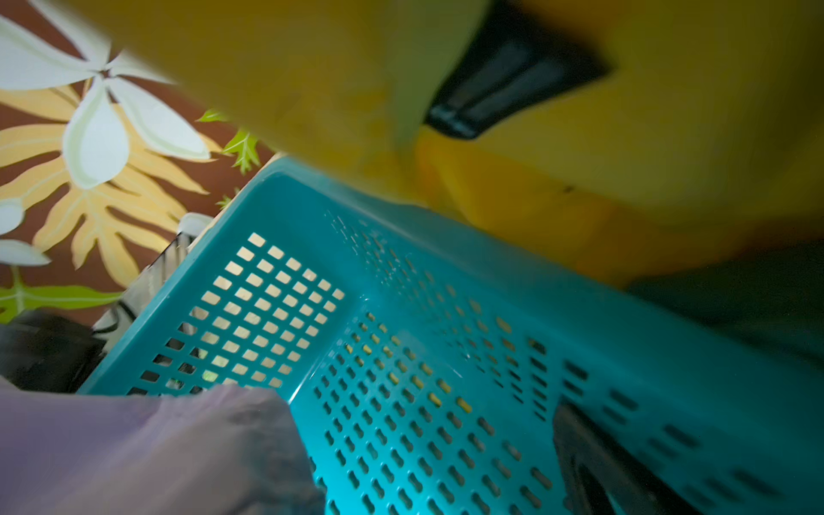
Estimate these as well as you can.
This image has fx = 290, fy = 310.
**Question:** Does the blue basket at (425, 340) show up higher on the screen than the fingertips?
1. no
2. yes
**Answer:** 2

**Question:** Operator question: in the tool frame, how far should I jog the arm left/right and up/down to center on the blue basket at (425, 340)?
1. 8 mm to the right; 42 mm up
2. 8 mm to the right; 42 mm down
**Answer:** 2

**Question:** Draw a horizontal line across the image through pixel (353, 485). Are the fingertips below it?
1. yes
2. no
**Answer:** 2

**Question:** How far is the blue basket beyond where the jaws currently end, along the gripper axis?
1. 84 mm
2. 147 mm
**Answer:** 1

